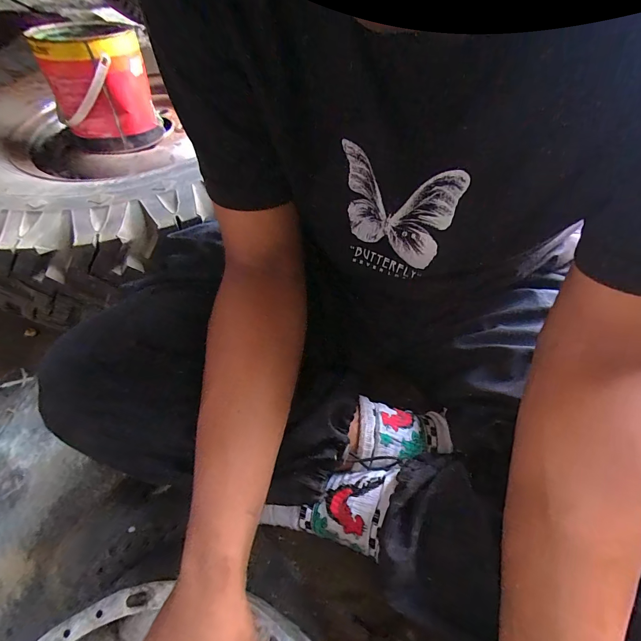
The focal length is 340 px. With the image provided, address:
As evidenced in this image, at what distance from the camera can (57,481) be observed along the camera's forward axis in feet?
1.46

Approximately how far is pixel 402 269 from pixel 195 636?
0.31 meters

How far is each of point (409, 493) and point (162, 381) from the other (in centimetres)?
27.0

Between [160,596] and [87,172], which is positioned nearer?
[160,596]

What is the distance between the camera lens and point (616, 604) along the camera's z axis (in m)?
0.21

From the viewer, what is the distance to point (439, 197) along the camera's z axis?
265 mm

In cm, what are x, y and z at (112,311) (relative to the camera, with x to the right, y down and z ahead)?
(-21.3, -0.9, 35.3)

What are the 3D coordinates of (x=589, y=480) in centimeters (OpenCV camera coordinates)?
(17.5, 10.4, 22.4)

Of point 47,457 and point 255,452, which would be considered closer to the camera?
point 255,452

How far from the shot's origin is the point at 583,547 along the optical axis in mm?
216

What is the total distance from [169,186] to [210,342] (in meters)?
0.28

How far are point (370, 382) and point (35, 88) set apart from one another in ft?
2.91

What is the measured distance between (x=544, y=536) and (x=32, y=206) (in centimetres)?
63.1

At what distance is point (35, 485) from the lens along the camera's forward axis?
0.45 metres

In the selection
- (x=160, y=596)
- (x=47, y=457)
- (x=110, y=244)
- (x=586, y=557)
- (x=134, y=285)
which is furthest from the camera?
(x=47, y=457)

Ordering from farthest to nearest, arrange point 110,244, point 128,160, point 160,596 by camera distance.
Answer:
1. point 128,160
2. point 110,244
3. point 160,596

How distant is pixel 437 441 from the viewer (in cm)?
39.5

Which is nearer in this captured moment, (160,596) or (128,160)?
(160,596)

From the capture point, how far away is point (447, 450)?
1.270 feet

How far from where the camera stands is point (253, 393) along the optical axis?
0.916 ft

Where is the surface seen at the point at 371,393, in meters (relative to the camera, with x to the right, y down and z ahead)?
(0.076, 0.108, 0.509)

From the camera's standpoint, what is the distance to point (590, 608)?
0.677 ft
